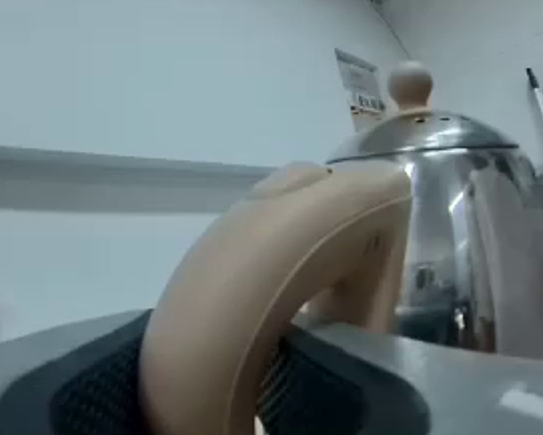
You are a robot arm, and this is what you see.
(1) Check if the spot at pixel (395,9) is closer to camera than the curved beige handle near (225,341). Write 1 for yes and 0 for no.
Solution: 0
